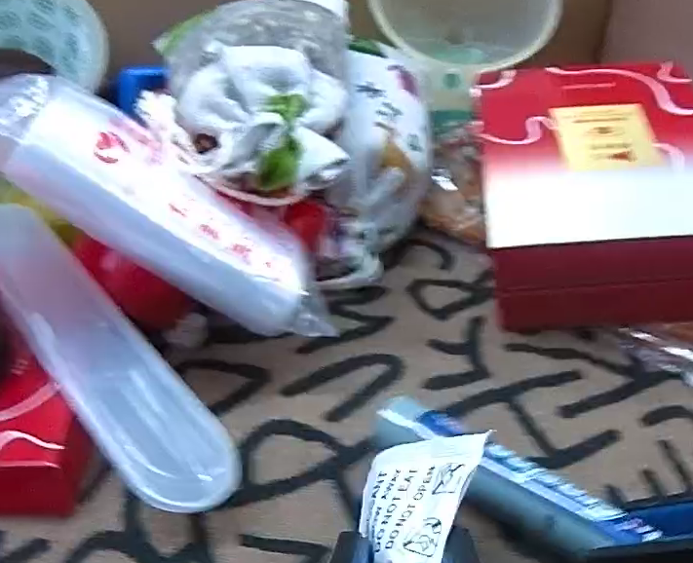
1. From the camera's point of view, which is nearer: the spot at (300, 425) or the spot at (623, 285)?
The spot at (300, 425) sits closer.
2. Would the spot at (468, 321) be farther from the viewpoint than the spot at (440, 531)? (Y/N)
Y.
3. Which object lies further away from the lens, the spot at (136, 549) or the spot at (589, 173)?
Looks like the spot at (589, 173).
